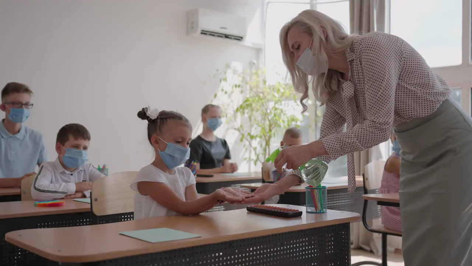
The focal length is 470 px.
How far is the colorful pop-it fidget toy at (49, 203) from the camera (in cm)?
256.8
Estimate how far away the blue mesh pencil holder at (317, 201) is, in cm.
196.9
